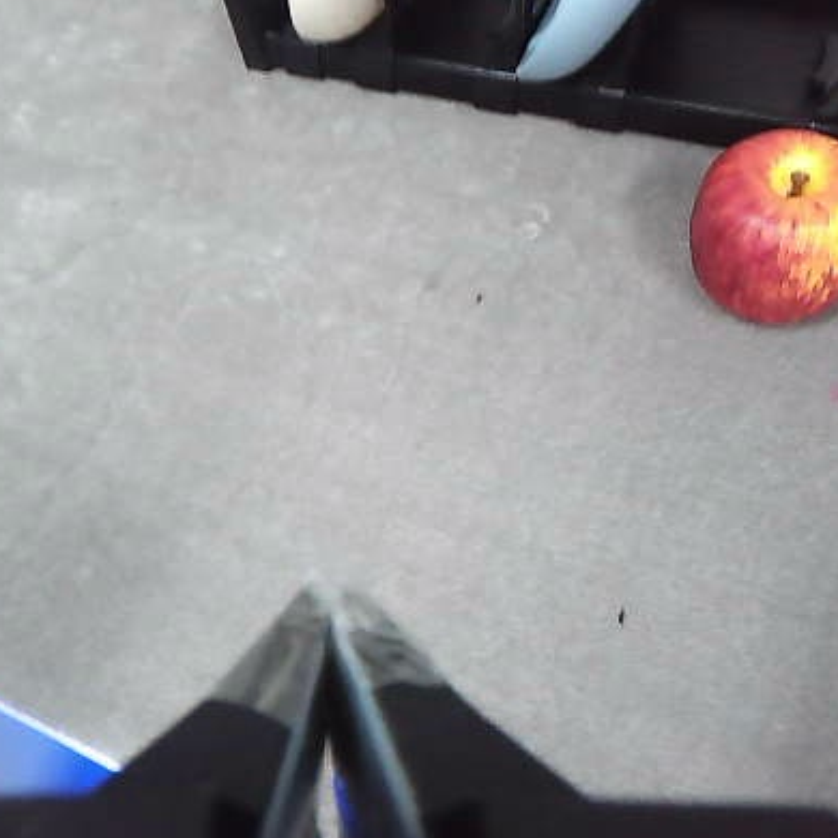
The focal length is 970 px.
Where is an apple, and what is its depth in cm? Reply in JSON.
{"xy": [789, 200], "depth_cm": 37.3}
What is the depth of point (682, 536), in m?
0.38
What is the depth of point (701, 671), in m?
0.35
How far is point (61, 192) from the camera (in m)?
0.55
